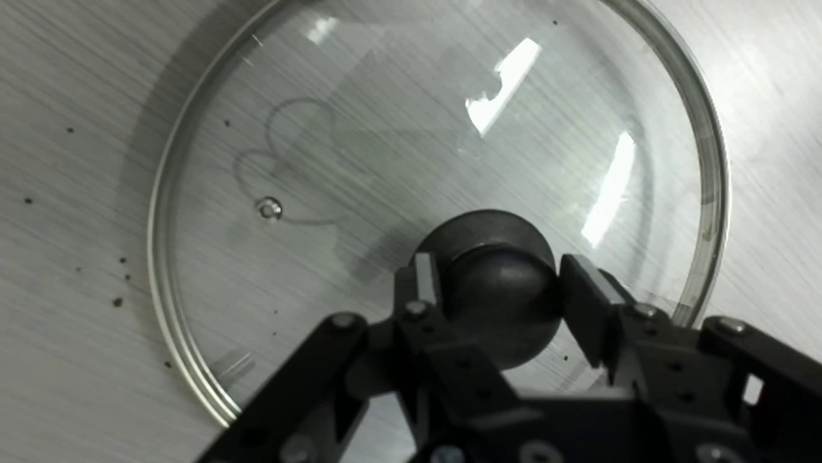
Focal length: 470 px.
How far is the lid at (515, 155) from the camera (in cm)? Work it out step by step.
Real size ~ 25.6 cm
Endpoints: (150, 234), (714, 113)
Size in the image = sqrt((714 - 150)**2 + (234 - 113)**2) = 577 px
Distance = focal length * real size / size in the image = 470 * 25.6 / 577 = 20.9 cm
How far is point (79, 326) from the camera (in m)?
0.19
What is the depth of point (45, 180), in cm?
17.5
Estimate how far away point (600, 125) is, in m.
0.22
